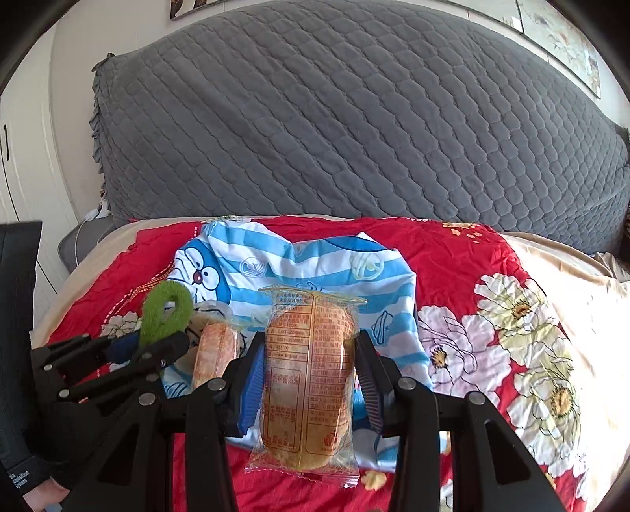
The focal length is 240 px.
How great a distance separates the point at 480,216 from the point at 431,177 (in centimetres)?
16.6

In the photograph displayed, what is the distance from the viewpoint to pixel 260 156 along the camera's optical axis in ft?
1.56

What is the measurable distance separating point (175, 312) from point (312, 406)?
0.428ft

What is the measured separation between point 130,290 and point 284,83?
1.631 ft

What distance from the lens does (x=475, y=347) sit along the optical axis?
224 mm

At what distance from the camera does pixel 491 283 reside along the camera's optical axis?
0.28 m

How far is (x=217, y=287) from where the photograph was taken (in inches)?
12.87

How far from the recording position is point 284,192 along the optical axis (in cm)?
51.8

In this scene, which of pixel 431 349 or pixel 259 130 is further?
pixel 259 130

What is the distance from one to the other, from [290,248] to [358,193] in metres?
0.27

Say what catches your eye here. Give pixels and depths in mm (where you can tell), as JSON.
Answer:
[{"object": "clear-wrapped bread snack", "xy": [307, 378]}, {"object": "red floral bedspread", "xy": [492, 335], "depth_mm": 227}, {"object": "white cupboard", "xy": [20, 138]}]

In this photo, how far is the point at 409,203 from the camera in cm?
49.3

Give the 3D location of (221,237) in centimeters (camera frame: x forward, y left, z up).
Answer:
(30.0, 12.1, 5.0)

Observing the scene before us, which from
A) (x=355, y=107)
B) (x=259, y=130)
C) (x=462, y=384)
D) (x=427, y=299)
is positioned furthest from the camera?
(x=259, y=130)

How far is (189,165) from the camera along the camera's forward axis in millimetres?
495

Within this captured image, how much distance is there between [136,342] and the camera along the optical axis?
14.2 cm

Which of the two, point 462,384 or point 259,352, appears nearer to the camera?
point 259,352

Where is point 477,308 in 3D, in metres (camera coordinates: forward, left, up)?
(0.261, -0.215, -0.043)
